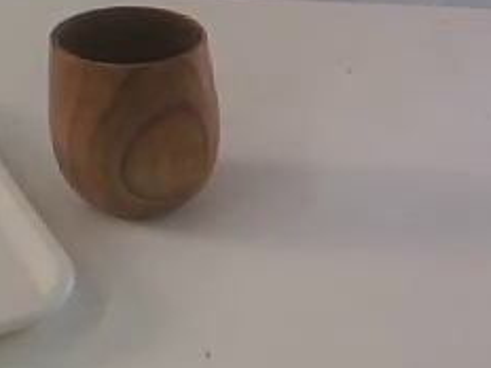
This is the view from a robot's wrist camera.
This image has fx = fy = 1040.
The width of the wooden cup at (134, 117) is 77 mm.
